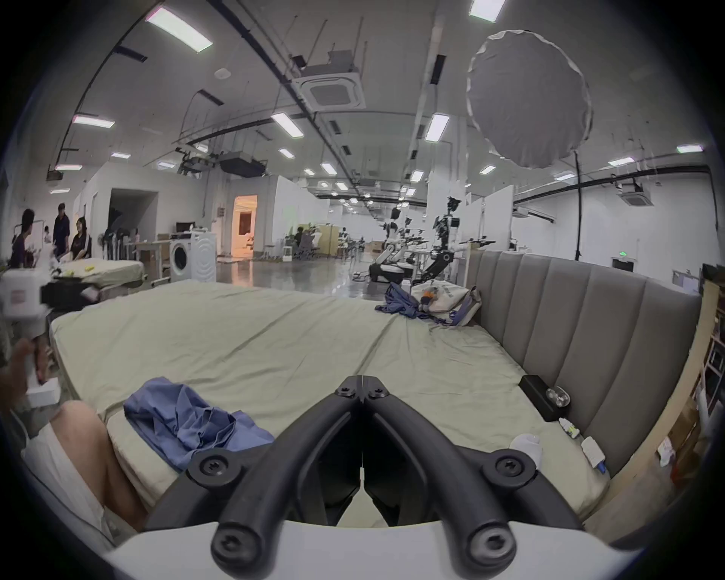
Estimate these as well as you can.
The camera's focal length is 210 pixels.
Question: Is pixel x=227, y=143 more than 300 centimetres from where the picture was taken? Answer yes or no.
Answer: yes

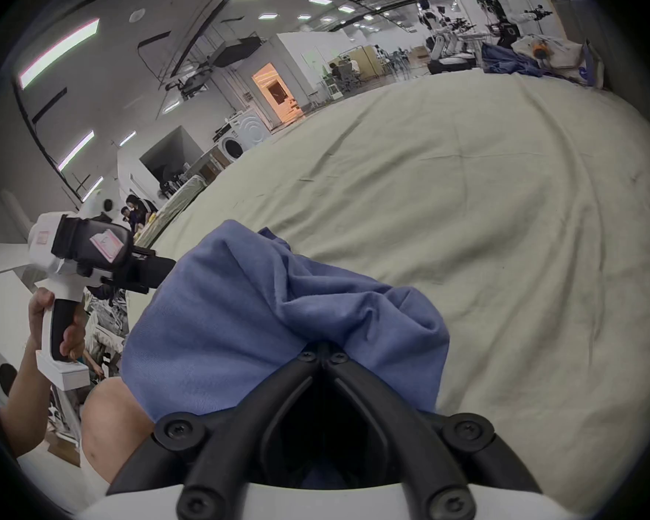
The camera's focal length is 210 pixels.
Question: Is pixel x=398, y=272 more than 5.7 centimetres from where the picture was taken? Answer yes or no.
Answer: yes

